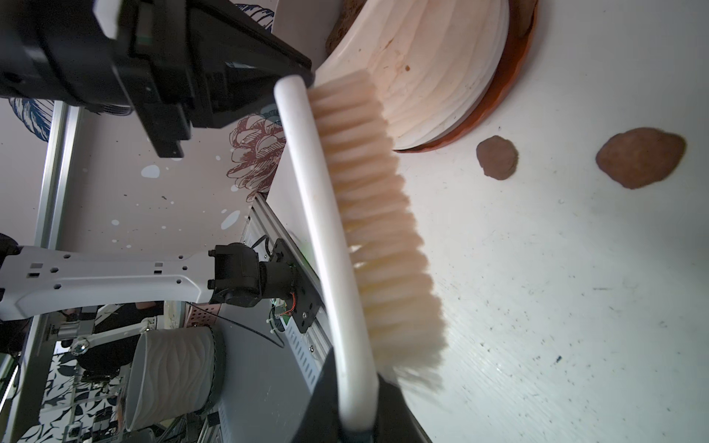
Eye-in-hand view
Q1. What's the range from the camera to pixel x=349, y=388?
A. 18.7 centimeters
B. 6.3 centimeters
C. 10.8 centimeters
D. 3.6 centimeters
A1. B

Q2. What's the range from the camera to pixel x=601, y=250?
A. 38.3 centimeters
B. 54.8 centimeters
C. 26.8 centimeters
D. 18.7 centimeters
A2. D

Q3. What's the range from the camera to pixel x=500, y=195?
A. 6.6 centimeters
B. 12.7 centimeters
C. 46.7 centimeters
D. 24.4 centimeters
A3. D

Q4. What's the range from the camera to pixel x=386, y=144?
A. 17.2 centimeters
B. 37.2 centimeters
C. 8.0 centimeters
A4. C

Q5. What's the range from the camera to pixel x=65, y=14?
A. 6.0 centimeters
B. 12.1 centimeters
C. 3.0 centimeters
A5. B

